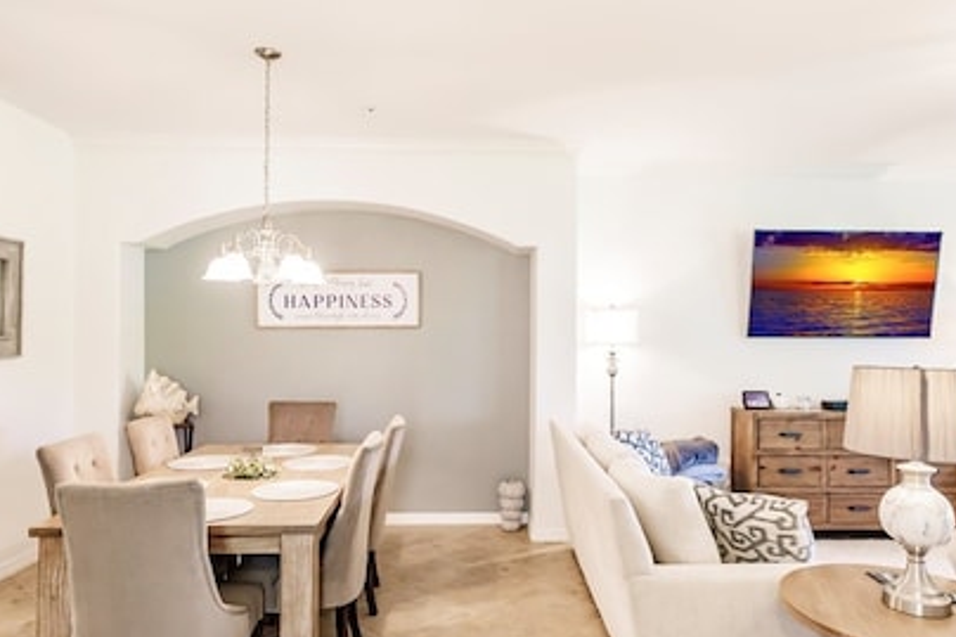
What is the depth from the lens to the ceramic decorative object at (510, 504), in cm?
465.2
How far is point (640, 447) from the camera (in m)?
3.856
